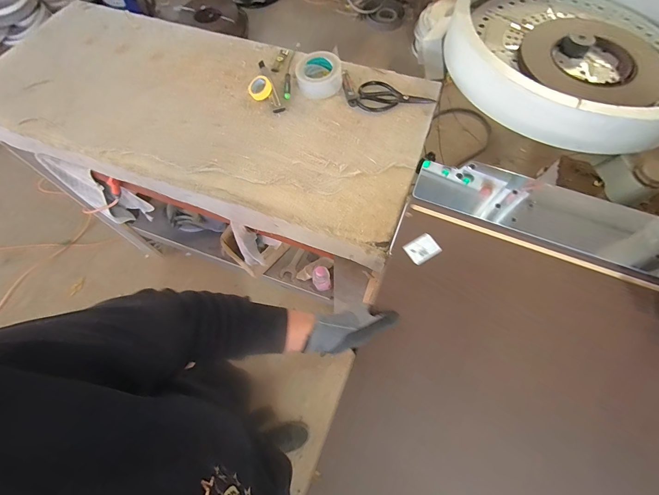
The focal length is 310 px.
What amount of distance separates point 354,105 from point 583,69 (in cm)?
59.4

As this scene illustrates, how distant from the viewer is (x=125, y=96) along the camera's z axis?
2.604 ft

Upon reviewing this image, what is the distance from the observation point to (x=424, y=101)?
767mm

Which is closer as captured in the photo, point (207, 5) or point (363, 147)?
point (363, 147)

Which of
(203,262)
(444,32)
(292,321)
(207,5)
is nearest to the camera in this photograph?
(292,321)

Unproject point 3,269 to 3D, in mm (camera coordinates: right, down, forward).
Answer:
(-1736, 114, 1652)

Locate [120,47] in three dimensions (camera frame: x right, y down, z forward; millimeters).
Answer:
(-596, -569, 884)

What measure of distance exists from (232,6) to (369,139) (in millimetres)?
2228

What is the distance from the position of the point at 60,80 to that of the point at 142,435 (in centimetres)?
104.2

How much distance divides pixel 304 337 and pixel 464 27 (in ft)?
2.847

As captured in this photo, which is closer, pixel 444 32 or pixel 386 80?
pixel 386 80

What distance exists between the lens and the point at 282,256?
1292 millimetres

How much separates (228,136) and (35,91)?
0.568 metres

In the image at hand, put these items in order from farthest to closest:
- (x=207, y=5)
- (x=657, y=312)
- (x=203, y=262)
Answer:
(x=207, y=5) → (x=203, y=262) → (x=657, y=312)

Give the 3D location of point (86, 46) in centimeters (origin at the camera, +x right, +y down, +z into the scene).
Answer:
(-69.2, -57.0, 88.2)

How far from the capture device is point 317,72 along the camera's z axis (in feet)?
2.638

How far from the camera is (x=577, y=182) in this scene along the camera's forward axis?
1039 mm

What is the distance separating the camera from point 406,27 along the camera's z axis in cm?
225.1

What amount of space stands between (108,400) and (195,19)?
2.466 m

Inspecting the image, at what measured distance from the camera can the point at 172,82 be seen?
0.833m

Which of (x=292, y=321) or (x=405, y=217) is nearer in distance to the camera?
(x=292, y=321)

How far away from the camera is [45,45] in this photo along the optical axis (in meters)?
0.891

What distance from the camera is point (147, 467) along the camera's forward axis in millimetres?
223
